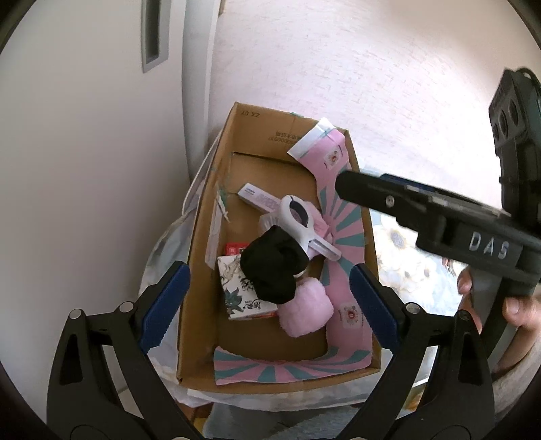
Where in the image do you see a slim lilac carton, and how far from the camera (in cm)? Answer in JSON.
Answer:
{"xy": [256, 198], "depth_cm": 30.2}

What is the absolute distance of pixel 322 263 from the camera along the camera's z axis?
28.3cm

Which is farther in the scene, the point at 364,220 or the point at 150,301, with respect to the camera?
the point at 364,220

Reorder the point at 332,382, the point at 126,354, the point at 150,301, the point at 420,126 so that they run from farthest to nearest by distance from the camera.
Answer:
1. the point at 420,126
2. the point at 332,382
3. the point at 150,301
4. the point at 126,354

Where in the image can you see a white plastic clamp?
[299,220]

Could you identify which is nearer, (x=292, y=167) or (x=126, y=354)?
(x=126, y=354)

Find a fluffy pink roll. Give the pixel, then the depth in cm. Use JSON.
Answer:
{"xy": [305, 309], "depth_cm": 20.0}

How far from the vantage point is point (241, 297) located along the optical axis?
0.200 metres

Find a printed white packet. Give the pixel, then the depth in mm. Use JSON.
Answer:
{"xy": [239, 290], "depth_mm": 203}

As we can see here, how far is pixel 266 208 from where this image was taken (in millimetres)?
295

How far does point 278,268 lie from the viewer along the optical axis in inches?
7.71

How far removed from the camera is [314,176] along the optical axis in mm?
357

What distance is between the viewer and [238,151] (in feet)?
1.120

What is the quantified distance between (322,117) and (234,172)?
0.175 m

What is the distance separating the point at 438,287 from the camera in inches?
12.35

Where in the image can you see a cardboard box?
[199,257]

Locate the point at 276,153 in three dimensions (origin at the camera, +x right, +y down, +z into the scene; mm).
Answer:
(9, -106, 341)

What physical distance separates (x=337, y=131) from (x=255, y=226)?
186 millimetres

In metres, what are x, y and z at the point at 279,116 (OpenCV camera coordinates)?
(0.012, -0.147, 0.285)

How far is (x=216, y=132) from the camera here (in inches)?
14.71

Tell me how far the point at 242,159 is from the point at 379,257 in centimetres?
28.9

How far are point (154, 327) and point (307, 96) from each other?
346 millimetres
